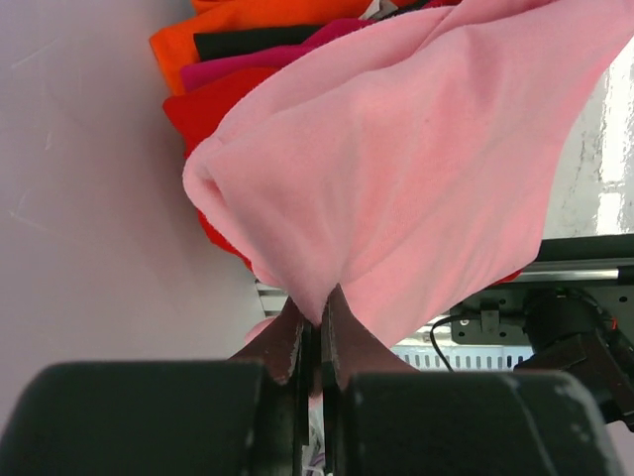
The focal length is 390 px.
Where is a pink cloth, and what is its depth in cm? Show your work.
Position in the image: (196, 74)
Edges: (183, 82), (361, 27)
Apparent span = sqrt((361 - 183)^2 + (82 - 27)^2) = 186 px
Real span ≈ 13.9 cm
Distance from the camera = focal length * real span / apparent span = 390 * 13.9 / 186 = 29.1 cm
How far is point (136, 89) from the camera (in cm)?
29.8
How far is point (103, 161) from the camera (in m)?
0.267
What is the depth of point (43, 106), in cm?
22.8
